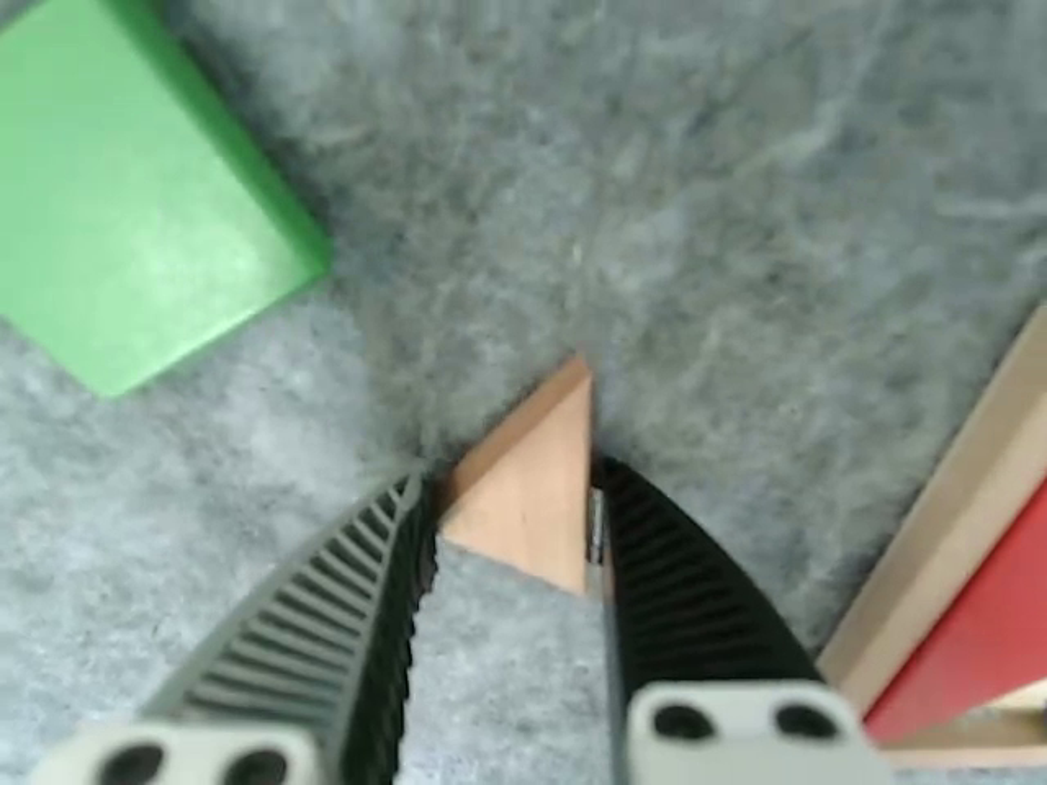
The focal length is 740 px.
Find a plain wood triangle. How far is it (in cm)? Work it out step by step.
Location: (517, 491)
Endpoints: (456, 470), (588, 475)
Size in pixels = sqrt((588 - 456)^2 + (475 - 470)^2) = 132 px
True size: about 2.1 cm
Depth = focal length * true size / size in pixels = 740 * 2.1 / 132 = 11.8 cm
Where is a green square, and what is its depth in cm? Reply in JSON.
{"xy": [154, 229], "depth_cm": 8.0}
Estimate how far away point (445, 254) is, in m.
0.094
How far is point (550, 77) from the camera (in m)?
0.082
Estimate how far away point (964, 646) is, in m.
0.138
